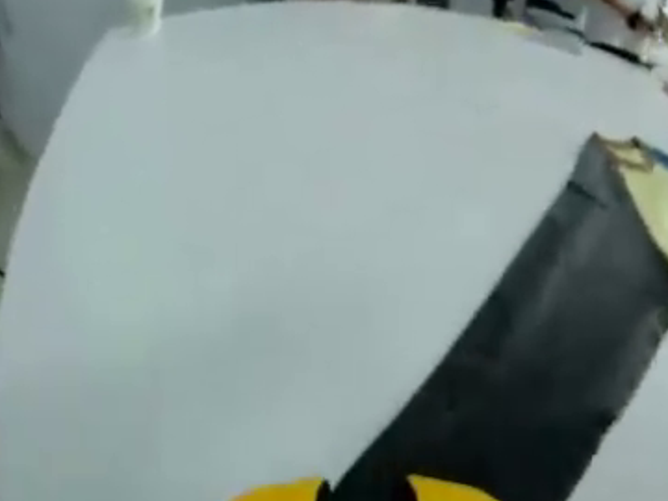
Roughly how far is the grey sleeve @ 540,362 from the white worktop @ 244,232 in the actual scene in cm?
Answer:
19.2 cm.
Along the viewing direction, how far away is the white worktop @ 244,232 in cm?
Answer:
24.5 cm.
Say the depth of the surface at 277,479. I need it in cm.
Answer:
14.5 cm.
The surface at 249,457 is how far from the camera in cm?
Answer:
15.1 cm.
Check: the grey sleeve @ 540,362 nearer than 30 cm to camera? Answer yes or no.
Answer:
Yes.
